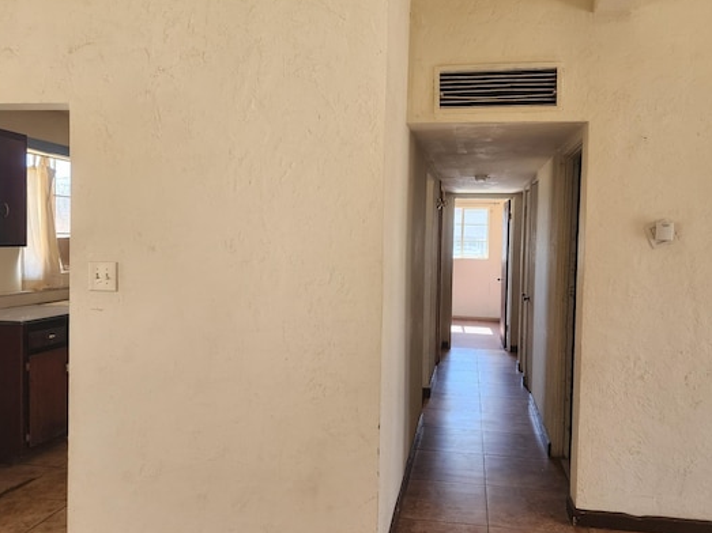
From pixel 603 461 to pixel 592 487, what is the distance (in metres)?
0.14

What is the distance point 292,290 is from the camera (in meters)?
2.08

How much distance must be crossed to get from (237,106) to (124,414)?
4.34 ft

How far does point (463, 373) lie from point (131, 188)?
164 inches

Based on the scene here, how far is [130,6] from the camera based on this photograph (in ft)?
7.17

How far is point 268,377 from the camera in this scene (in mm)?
2108

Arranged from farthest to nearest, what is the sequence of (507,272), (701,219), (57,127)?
(507,272)
(57,127)
(701,219)

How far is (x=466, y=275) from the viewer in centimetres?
929

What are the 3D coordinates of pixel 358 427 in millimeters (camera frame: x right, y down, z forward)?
(12, 617, 2043)

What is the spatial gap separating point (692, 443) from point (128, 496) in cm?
253

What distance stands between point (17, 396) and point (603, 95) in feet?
11.9

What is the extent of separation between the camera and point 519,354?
5718 millimetres

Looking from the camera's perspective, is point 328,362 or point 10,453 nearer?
point 328,362

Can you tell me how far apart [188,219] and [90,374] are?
772mm

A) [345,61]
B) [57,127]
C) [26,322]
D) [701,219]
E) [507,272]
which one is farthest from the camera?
[507,272]

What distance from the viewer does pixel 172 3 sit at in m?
2.15

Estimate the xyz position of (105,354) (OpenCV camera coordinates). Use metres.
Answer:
(-1.02, 0.36, 2.24)

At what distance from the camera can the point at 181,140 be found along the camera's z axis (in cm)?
215

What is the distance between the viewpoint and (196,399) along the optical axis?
85.4 inches

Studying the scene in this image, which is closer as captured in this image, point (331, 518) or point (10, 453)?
point (331, 518)

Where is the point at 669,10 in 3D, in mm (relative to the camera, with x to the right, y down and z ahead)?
(1421, -1163, 2381)

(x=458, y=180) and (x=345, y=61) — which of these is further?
(x=458, y=180)

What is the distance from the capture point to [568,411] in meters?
3.41
